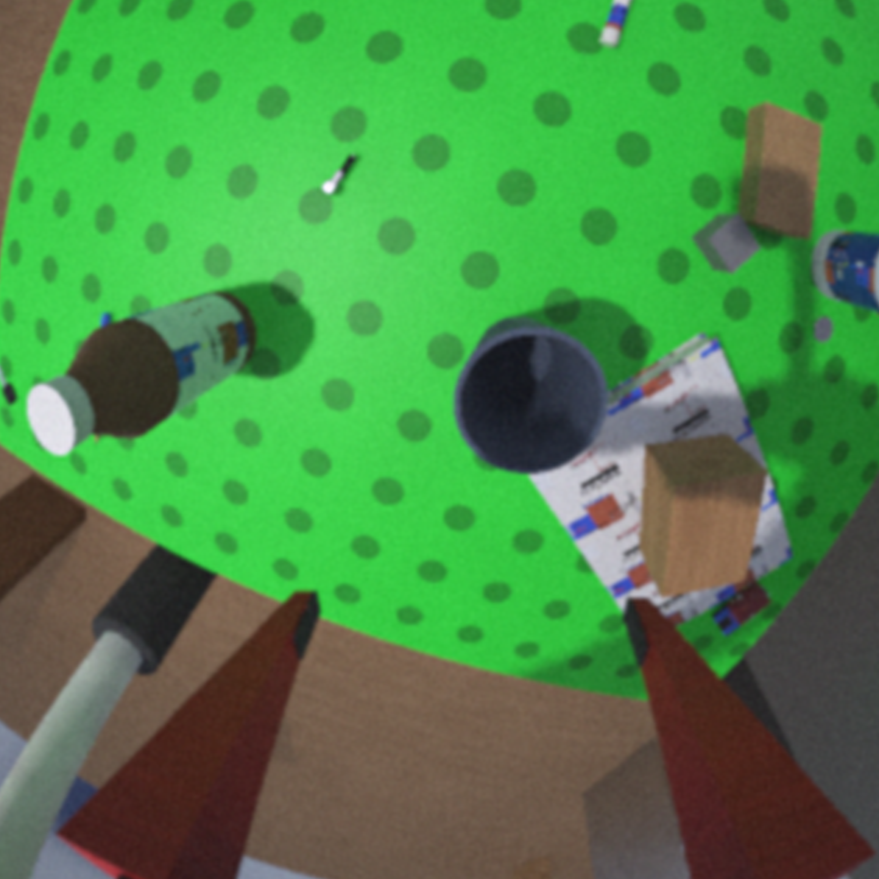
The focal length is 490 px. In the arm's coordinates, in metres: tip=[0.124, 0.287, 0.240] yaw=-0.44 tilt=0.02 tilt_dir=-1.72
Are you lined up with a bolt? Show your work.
Bolt: pixel (339, 177)
Going straight down, the gripper lands at: (474, 399)
Gap right in the picture ≈ -0.080 m
Gap up in the picture ≈ 0.136 m
Picture right, in the arm's axes = (cos(yaw), sin(yaw)) = (cos(-0.44), sin(-0.44)) = (0.905, -0.426)
Picture up, in the arm's axes = (-sin(yaw), cos(yaw)) = (0.426, 0.905)
Move = gap right × picture right + gap up × picture up = -0.080 × (0.905, -0.426) + 0.136 × (0.426, 0.905) = (-0.014, 0.157) m
Target = tip + move = (0.124, 0.287) + (-0.014, 0.157) = (0.110, 0.444) m
Distance to move = √((-0.014)² + 0.157²) = 0.158 m
Lined up (within 0.02 m)? 0.158 ≥ 0.02, so no
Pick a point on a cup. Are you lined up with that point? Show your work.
Cup: pixel (528, 397)
Going straight down, the gripper lands at: (474, 399)
Gap right in the picture ≈ 0.032 m
Gap up in the picture ≈ 0.007 m
Picture right, in the arm's axes = (cos(yaw), sin(yaw)) = (cos(-0.44), sin(-0.44)) = (0.905, -0.426)
Picture up, in the arm's axes = (-sin(yaw), cos(yaw)) = (0.426, 0.905)
Move = gap right × picture right + gap up × picture up = 0.032 × (0.905, -0.426) + 0.007 × (0.426, 0.905) = (0.032, -0.007) m
Target = tip + move = (0.124, 0.287) + (0.032, -0.007) = (0.156, 0.280) m
Distance to move = √(0.032² + (-0.007)²) = 0.033 m
Lined up (within 0.02 m)? 0.033 ≥ 0.02, so no
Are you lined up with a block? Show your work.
Block: pixel (699, 512)
Going straight down, the gripper lands at: (474, 399)
Gap right in the picture ≈ 0.126 m
Gap up in the picture ≈ -0.037 m
Picture right, in the arm's axes = (cos(yaw), sin(yaw)) = (cos(-0.44), sin(-0.44)) = (0.905, -0.426)
Picture up, in the arm's axes = (-sin(yaw), cos(yaw)) = (0.426, 0.905)
Move = gap right × picture right + gap up × picture up = 0.126 × (0.905, -0.426) + (-0.037) × (0.426, 0.905) = (0.098, -0.087) m
Target = tip + move = (0.124, 0.287) + (0.098, -0.087) = (0.222, 0.200) m
Distance to move = √(0.098² + (-0.087)²) = 0.131 m
Lined up (within 0.02 m)? 0.131 ≥ 0.02, so no
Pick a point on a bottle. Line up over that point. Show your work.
Bottle: pixel (143, 369)
Going straight down, the gripper lands at: (474, 399)
Gap right in the picture ≈ -0.146 m
Gap up in the picture ≈ 0.051 m
Picture right, in the arm's axes = (cos(yaw), sin(yaw)) = (cos(-0.44), sin(-0.44)) = (0.905, -0.426)
Picture up, in the arm's axes = (-sin(yaw), cos(yaw)) = (0.426, 0.905)
Move = gap right × picture right + gap up × picture up = -0.146 × (0.905, -0.426) + 0.051 × (0.426, 0.905) = (-0.110, 0.108) m
Target = tip + move = (0.124, 0.287) + (-0.110, 0.108) = (0.014, 0.395) m
Distance to move = √((-0.110)² + 0.108²) = 0.154 m
Lined up before the move (within 0.02 m)? 0.154 ≥ 0.02, so no
